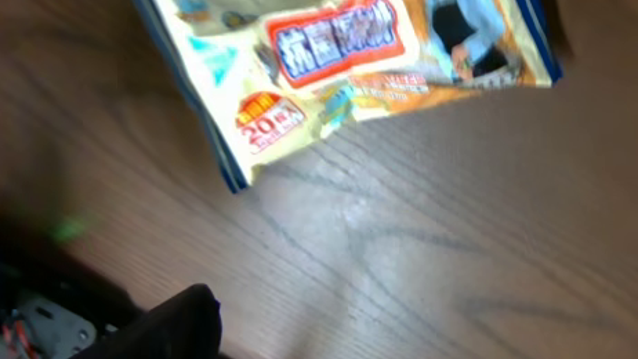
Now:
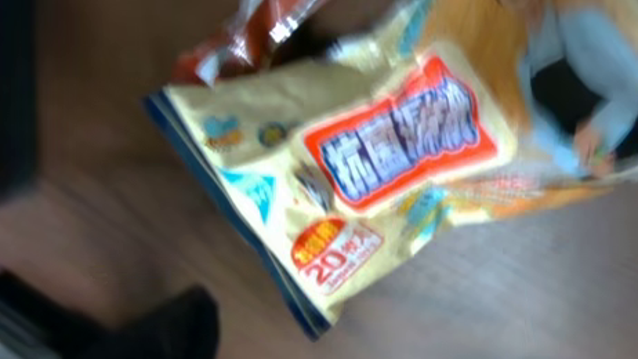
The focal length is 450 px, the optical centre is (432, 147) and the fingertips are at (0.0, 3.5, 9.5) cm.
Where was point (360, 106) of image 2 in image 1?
[312, 9]
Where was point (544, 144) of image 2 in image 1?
[435, 53]
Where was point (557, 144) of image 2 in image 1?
[442, 54]
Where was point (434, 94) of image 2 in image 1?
[365, 11]
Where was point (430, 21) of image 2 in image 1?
out of view
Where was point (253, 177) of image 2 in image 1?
[218, 47]
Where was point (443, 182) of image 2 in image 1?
[362, 75]
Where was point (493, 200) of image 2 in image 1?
[392, 96]
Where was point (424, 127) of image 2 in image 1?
[355, 32]
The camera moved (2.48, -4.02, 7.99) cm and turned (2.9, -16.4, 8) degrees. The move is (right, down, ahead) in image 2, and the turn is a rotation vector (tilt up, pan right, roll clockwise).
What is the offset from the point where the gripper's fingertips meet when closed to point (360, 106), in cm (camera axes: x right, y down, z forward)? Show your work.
Same point in image 1: (312, 9)
Lens distortion: small
With the camera's turn undone = (312, 9) rotated by (-2.9, 16.4, -8) degrees = (428, 47)
Shift in x = 428 − 360 = 68 px
Pixels from centre = 428 − 432 = -4 px
Depth = (focal length × move right − pixels from centre × move ahead) / shift = (450 × 2.48 − (-4) × 7.99) / 68 = (1116 − (-31.96)) / 68 = 1147.96 / 68 = 16.9 cm
Right of the camera = (x − centre x) × depth / focal length = (360 − 432) × 16.9 / 450 = -2.7 cm
Down from the camera = (y − centre y) × depth / focal length = (106 − 147) × 16.9 / 450 = -1.5 cm
From the fingertips = (right, down, depth) − fingertips = (-2.7, -1.5, 16.9) − (0.0, 3.5, 9.5) = (-2.7, -5.0, 7.4) cm
Is that point where the fingertips would close? no
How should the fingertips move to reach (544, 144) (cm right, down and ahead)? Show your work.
Same point in image 1: (435, 53)
Lens distortion: small
With the camera's turn undone = (435, 53) rotated by (-2.9, 16.4, -8) degrees = (554, 65)
Shift in y = 65 − 144 = -79 px
Pixels from centre = 65 − 147 = -82 px
Depth = (focal length × move down − pixels from centre × move ahead) / shift = (450 × (-4.02) − (-82) × 7.99) / (-79) = (-1809 − (-655.18)) / (-79) = -1153.82 / (-79) = 14.6 cm
Right of the camera = (x − centre x) × depth / focal length = (544 − 432) × 14.6 / 450 = 3.6 cm
Down from the camera = (y − centre y) × depth / focal length = (144 − 147) × 14.6 / 450 = -0.1 cm
From the fingertips = (right, down, depth) − fingertips = (3.6, -0.1, 14.6) − (0.0, 3.5, 9.5) = (3.6, -3.6, 5.1) cm
Is that point where the fingertips would close? no
